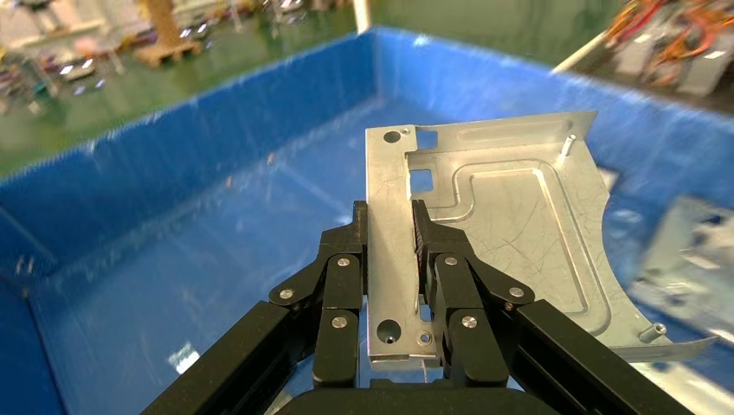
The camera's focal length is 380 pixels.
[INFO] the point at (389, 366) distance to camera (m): 0.132
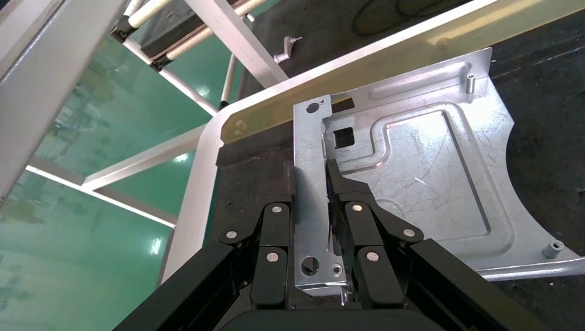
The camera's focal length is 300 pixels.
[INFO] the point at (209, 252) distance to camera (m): 0.099
